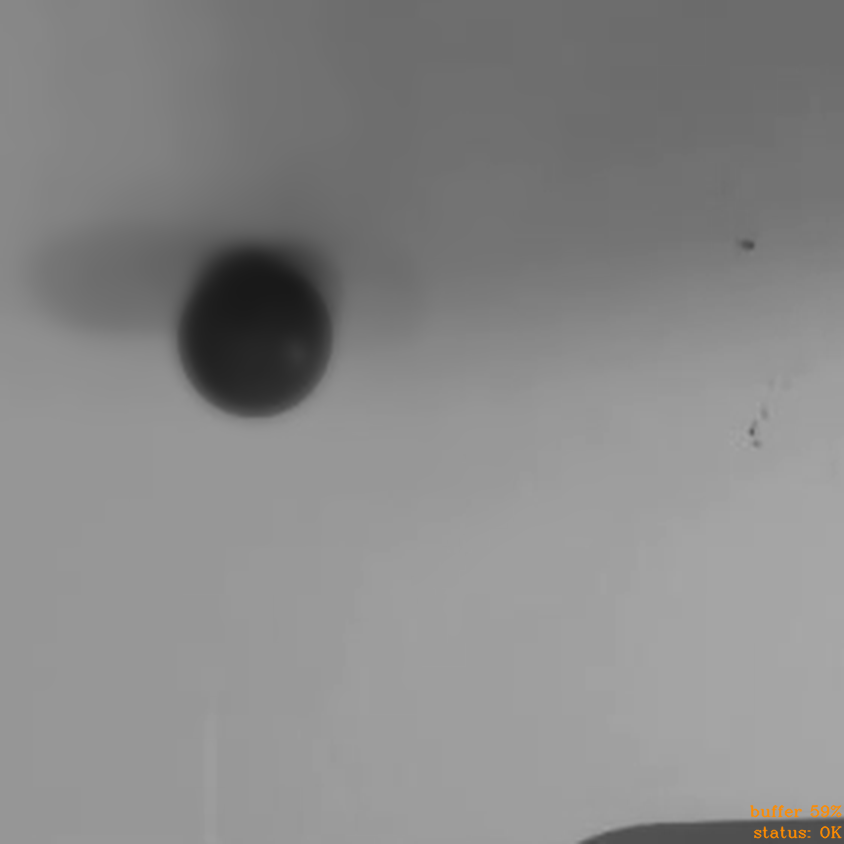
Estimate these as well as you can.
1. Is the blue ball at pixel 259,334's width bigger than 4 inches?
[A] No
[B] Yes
A
